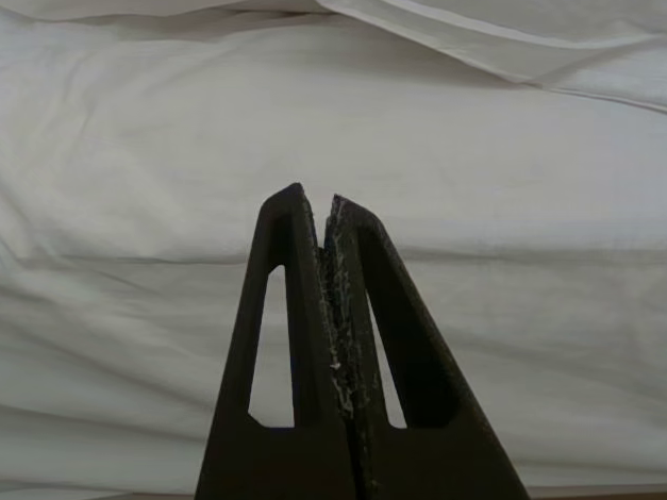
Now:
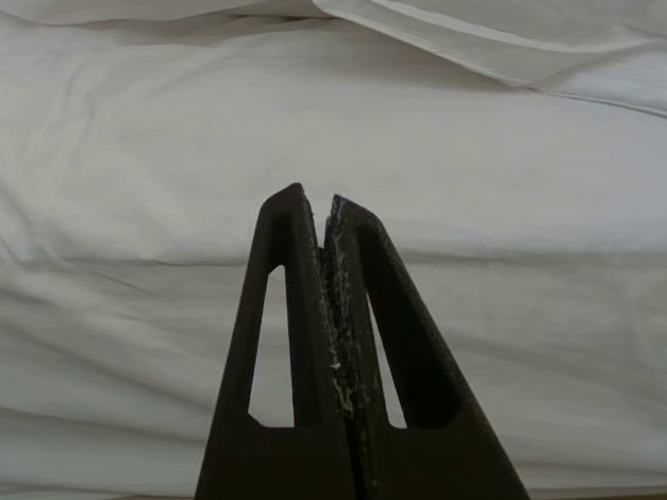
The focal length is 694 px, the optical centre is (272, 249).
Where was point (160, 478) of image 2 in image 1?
[158, 476]
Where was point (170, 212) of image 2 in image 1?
[169, 209]
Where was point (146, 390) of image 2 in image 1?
[145, 388]
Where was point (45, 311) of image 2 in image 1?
[43, 308]
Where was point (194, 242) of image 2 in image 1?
[193, 239]
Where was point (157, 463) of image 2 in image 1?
[156, 461]
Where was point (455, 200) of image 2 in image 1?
[456, 197]
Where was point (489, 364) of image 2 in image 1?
[490, 362]
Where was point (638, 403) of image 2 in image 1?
[640, 401]
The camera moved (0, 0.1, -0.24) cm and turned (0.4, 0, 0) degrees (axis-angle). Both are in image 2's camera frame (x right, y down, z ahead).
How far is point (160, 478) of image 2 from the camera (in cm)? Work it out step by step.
Match in image 1: (158, 476)
Lens distortion: small
Corrected for the turn = (158, 476) rotated by (-0.4, 0, 0) degrees = (158, 481)
Parallax in y = 481 − 478 = 3 px, too small to triangulate
Estimated depth ≈ 47.4 cm
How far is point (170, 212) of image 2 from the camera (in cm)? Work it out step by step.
Match in image 1: (169, 209)
Lens distortion: small
Corrected for the turn = (169, 209) rotated by (-0.4, 0, 0) degrees = (169, 214)
Parallax in y = 214 − 212 = 2 px, too small to triangulate
Estimated depth ≈ 37.0 cm
